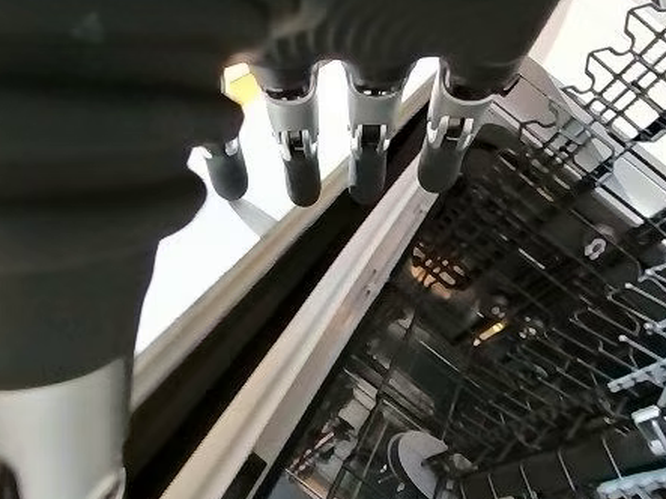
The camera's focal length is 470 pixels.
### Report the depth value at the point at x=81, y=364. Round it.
6 cm.

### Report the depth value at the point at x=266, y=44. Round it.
7 cm.

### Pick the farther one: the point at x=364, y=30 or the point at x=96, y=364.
The point at x=364, y=30.

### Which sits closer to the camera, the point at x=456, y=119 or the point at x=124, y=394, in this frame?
The point at x=124, y=394.

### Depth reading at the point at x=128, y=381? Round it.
7 cm.

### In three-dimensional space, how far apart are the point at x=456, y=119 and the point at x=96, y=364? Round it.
13 cm.

